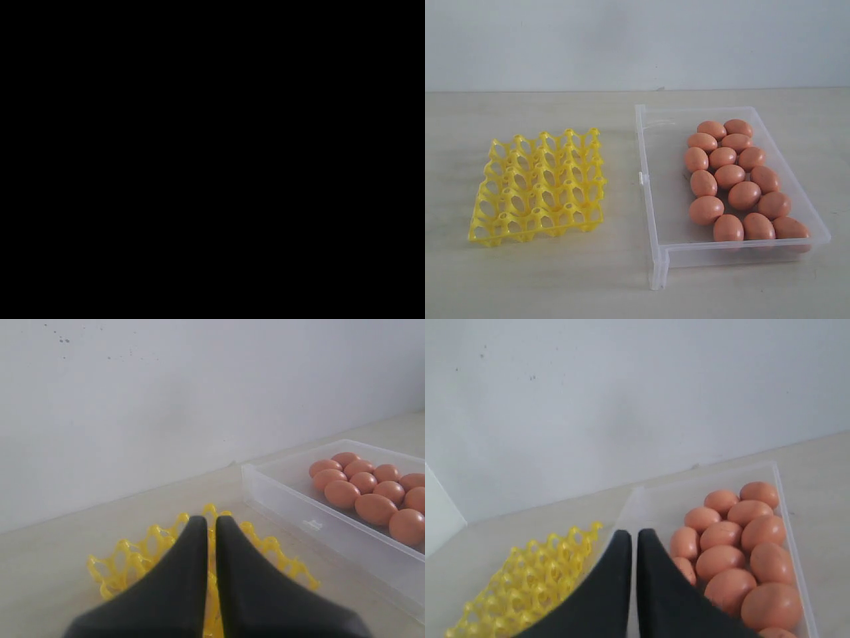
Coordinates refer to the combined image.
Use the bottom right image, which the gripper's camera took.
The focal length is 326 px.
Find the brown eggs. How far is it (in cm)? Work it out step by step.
Location: (724, 548)
Endpoints: (695, 569), (741, 552)
Span in pixels = sqrt((741 - 695)**2 + (569 - 552)**2) = 49 px
Physical span ~ 5.9 cm
Distance from the camera = focal length * physical span / span in pixels = 326 * 5.9 / 49 = 39.3 cm
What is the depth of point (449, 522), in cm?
105.3
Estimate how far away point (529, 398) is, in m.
0.782
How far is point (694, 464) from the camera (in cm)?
71.8
